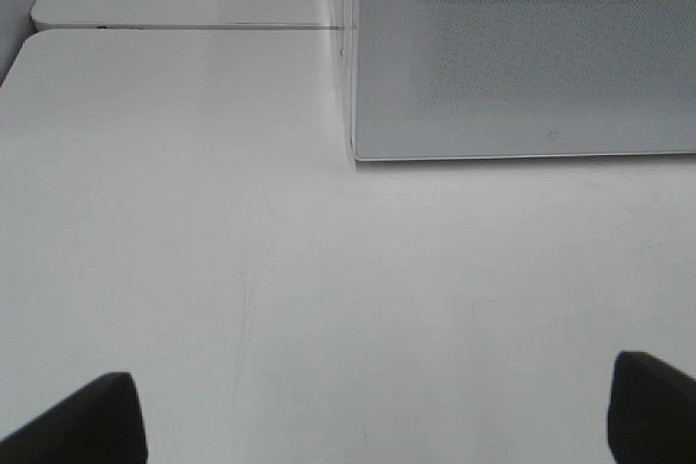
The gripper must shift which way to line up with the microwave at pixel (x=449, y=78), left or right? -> right
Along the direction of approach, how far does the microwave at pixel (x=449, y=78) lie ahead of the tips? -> 38.2 centimetres
